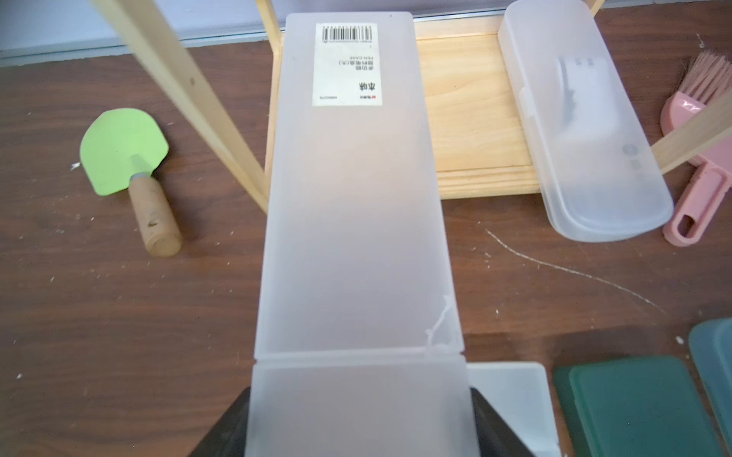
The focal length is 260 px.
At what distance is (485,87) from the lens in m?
0.24

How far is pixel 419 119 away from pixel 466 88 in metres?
0.16

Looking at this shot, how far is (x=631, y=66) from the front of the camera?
271mm

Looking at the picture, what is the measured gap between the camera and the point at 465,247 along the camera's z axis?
0.707 feet

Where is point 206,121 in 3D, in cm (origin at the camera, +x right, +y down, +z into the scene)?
(-7.3, -5.2, 11.7)

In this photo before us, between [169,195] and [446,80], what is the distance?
279mm

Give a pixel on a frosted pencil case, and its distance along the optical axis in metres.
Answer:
(356, 218), 0.105 metres

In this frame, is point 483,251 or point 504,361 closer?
point 504,361

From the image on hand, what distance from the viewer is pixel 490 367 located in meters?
0.17

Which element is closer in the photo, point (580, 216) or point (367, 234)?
point (367, 234)

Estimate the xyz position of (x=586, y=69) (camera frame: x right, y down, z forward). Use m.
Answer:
(0.180, -0.135, 0.211)

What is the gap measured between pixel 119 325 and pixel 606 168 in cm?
38.8

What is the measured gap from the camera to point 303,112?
12.1 cm

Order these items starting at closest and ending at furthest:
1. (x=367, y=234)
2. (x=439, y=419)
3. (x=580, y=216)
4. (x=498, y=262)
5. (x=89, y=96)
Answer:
1. (x=439, y=419)
2. (x=367, y=234)
3. (x=580, y=216)
4. (x=498, y=262)
5. (x=89, y=96)

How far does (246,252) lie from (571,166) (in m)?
0.26

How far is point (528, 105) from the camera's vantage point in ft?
0.69

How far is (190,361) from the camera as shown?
0.19 meters

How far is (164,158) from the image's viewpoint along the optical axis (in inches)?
9.77
